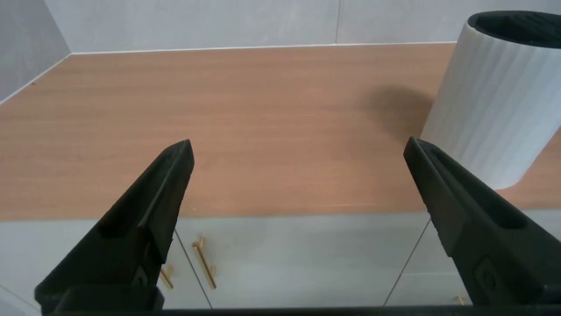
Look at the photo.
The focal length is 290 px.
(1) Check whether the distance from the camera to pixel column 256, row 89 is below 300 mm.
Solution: No
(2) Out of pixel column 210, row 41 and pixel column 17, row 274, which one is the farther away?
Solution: Pixel column 210, row 41
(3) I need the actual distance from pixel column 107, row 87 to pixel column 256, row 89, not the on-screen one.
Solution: 355 mm
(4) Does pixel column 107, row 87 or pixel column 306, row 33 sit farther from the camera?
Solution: Pixel column 306, row 33
